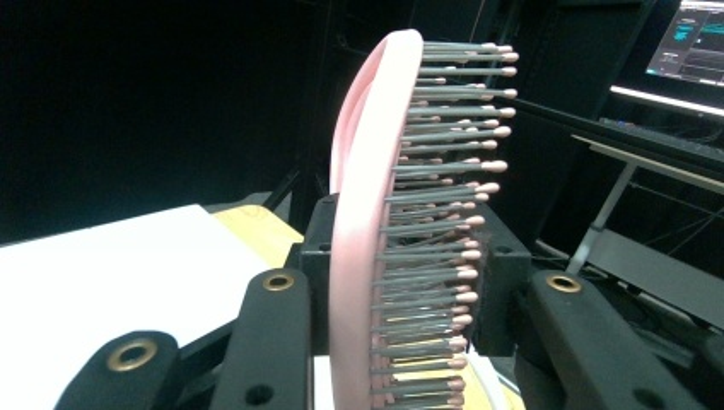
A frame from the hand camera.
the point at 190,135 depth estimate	124.8 cm
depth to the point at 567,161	135.3 cm
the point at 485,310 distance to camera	8.0 cm
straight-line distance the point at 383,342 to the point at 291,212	150.8 cm
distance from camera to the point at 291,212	155.8 cm
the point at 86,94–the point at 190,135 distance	31.0 cm
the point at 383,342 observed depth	7.9 cm
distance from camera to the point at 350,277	6.8 cm
